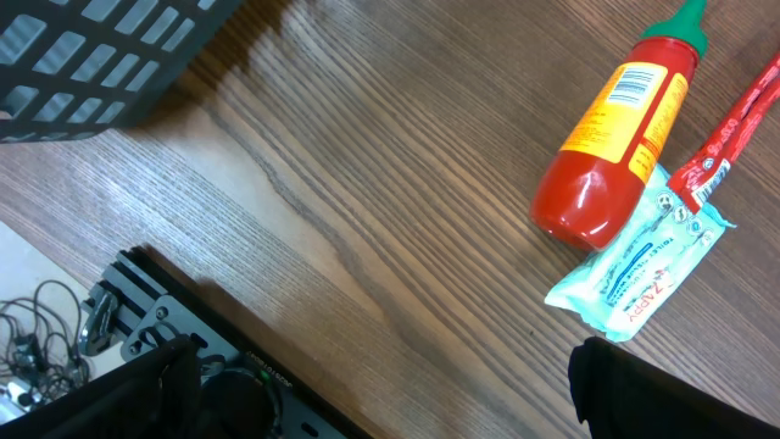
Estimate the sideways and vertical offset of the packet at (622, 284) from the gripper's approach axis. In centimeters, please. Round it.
The in-plane displacement from the gripper axis to the packet at (622, 284) amounts to 17 centimeters to the right and 9 centimeters down.
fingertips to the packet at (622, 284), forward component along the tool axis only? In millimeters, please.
Approximately 163 millimeters.
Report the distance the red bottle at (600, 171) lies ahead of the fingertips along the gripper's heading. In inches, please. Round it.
6 inches forward.
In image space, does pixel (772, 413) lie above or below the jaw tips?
Pixel (772, 413) appears below the jaw tips in the picture.
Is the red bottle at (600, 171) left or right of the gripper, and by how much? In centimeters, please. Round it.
From here, 13 centimeters to the right.
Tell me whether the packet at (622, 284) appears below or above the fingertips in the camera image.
In the camera image, the packet at (622, 284) is above the fingertips.
